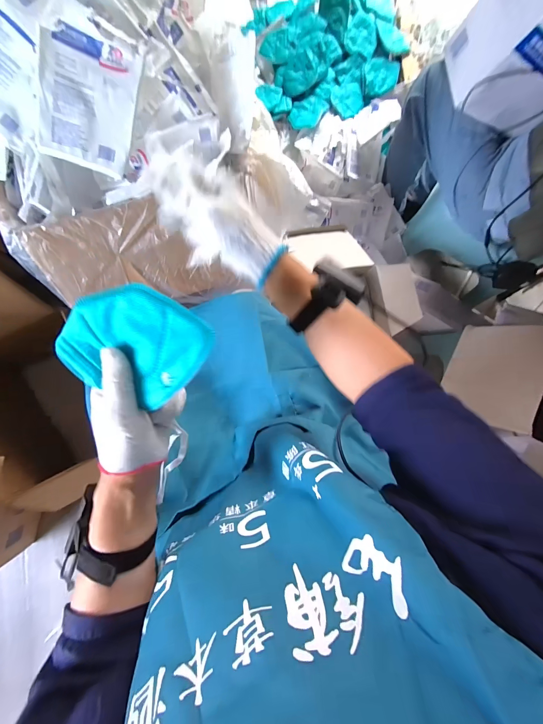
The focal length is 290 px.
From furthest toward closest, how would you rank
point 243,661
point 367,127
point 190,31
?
point 367,127 → point 190,31 → point 243,661

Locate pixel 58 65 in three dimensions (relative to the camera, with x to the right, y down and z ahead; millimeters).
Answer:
(-297, -412, 409)

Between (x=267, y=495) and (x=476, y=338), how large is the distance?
2.268 ft

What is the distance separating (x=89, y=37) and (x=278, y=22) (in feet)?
3.198

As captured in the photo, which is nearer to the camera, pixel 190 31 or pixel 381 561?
pixel 381 561

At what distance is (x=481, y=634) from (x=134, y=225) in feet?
2.079

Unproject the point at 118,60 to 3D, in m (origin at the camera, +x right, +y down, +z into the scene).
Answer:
(-0.220, -0.434, 0.423)

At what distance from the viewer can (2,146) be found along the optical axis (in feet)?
1.549

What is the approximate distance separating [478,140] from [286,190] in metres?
0.529

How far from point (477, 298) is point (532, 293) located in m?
0.268

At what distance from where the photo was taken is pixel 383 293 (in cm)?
77.1

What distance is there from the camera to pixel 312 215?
95.6 centimetres

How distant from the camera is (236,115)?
52.3cm

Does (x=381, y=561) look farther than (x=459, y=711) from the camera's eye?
Yes

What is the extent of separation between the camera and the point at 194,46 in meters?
0.516

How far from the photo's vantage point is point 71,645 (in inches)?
10.49

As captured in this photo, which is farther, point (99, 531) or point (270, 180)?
point (270, 180)

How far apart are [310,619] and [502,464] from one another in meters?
0.178

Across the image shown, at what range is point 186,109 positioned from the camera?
481 millimetres

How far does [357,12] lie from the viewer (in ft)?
3.168

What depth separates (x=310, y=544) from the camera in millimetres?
249

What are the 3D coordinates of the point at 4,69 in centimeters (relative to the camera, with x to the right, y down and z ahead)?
(-40.6, -44.5, 44.7)

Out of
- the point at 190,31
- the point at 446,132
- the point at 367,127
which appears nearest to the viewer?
the point at 190,31
